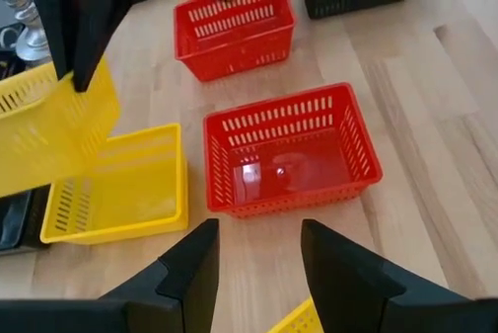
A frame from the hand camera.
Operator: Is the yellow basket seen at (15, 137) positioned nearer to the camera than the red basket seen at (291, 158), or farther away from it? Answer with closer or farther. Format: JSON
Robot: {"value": "closer"}
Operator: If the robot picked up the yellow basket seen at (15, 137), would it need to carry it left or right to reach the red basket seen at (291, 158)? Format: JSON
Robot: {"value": "right"}
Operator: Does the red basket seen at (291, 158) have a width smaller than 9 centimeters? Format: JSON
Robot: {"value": false}
